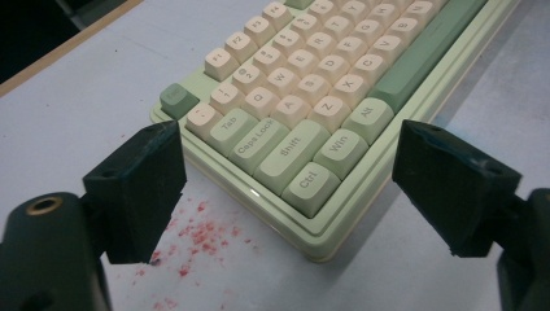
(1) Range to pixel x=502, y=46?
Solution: 17.8 cm
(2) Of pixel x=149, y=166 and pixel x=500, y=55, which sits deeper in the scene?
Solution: pixel x=500, y=55
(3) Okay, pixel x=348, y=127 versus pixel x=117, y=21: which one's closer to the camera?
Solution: pixel x=348, y=127
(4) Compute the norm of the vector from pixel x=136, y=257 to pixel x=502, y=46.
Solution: 23.0 cm
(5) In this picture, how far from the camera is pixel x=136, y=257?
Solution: 7.4 cm
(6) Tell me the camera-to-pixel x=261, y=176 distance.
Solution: 13.5 cm
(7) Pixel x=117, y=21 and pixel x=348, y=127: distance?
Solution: 35.8 cm
